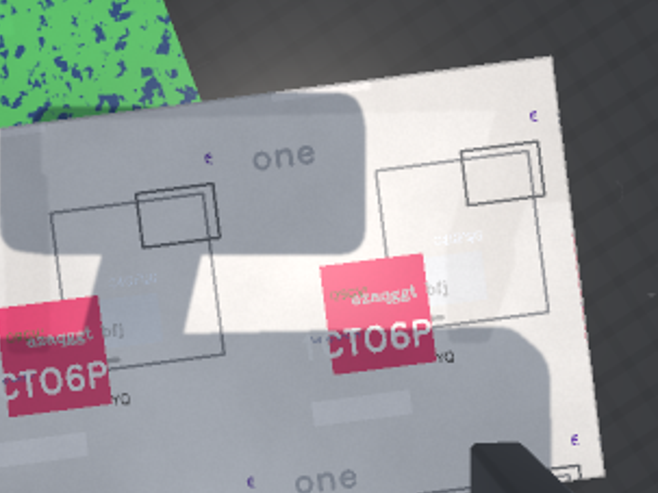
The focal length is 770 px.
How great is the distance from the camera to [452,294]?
0.626 ft

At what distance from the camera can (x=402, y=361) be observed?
190 mm

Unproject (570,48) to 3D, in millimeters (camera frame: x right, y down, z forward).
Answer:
(77, -64, 253)

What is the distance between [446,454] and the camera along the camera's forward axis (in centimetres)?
19.2

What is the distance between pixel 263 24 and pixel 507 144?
96 millimetres

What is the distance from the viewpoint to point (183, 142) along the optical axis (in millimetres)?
184

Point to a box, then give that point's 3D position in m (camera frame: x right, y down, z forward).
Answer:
(150, 315), at (-0.043, 0.017, 0.185)

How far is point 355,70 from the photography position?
24.8 cm

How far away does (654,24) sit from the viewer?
10.06 inches

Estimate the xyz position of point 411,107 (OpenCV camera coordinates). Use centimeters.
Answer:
(2.0, -3.4, 18.8)

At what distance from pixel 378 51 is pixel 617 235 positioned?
0.10 metres

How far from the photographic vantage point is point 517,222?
7.53 inches

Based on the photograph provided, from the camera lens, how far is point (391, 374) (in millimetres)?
190
